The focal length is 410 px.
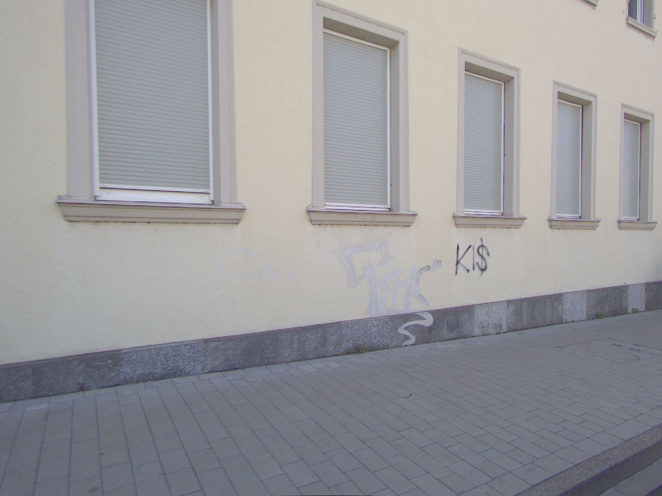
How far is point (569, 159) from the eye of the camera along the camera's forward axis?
25.9ft

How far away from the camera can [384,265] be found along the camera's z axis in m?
5.31

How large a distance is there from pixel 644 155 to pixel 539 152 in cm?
403

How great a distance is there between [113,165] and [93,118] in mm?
417

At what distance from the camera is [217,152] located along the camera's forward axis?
164 inches

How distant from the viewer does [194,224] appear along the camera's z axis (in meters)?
4.07

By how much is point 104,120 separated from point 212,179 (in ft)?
3.53

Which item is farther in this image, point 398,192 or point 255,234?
point 398,192

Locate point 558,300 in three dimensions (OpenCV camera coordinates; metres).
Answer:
(4.13, 0.92, 7.37)

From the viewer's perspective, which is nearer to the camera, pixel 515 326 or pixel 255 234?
pixel 255 234

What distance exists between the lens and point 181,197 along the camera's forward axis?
4195mm

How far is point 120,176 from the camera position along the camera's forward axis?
12.7 ft

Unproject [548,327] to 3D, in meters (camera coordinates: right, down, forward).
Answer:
(3.63, 1.27, 6.78)

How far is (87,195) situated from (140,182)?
0.46m

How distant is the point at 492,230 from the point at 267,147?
3864 millimetres

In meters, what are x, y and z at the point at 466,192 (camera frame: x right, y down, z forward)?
(2.12, -0.84, 6.38)

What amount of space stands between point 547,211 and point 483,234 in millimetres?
1755

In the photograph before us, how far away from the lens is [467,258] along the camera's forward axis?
6.14 m

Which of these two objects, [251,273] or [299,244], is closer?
[251,273]

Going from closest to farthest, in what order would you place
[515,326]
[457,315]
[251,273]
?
[251,273], [457,315], [515,326]

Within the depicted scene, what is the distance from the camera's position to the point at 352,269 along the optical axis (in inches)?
199

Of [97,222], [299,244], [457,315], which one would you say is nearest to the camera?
[97,222]

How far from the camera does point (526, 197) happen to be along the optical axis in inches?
270
